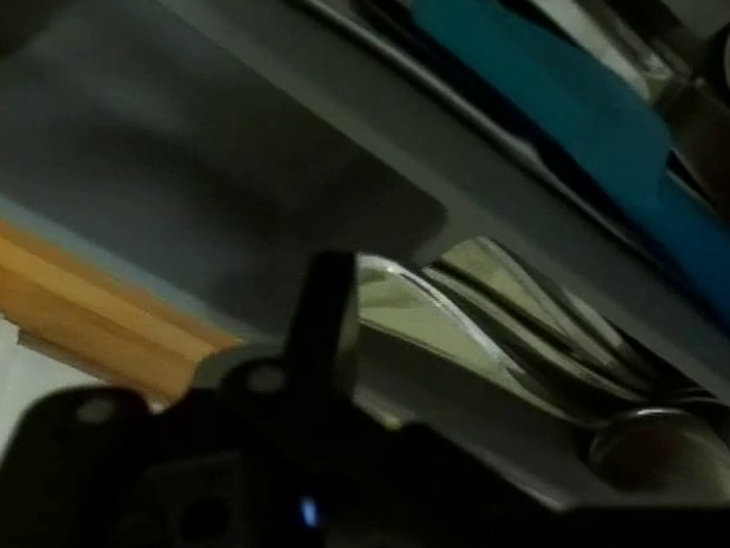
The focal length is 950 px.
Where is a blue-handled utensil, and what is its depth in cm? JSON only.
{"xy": [574, 99], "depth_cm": 21.4}
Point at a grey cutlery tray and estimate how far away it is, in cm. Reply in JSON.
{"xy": [79, 73], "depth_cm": 22.7}
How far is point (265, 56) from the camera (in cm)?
18.1
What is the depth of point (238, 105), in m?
0.239
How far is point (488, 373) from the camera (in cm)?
25.2
